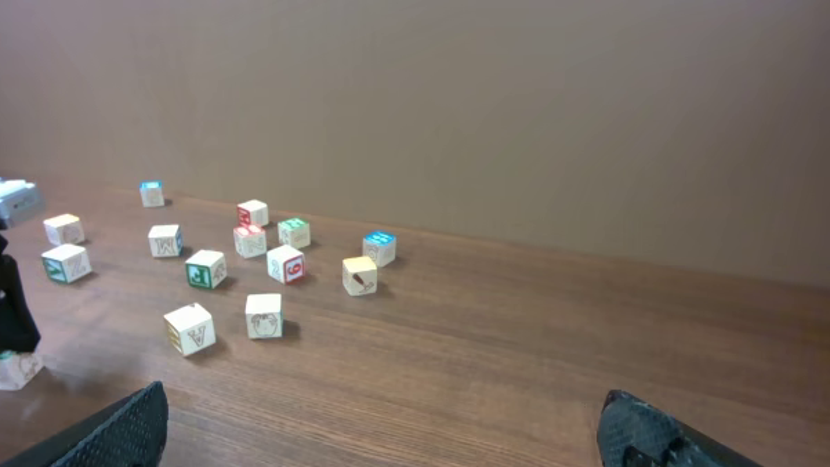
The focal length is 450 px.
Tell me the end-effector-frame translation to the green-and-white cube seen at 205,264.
0.192m left, 0.143m down, 0.351m forward
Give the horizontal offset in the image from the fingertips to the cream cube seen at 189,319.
0.168m left
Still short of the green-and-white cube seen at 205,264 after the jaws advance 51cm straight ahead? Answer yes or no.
No
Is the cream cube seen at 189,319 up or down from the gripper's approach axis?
Down
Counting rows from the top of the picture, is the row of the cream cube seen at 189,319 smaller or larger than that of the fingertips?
Smaller
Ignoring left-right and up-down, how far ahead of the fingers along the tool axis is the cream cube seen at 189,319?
0.248m
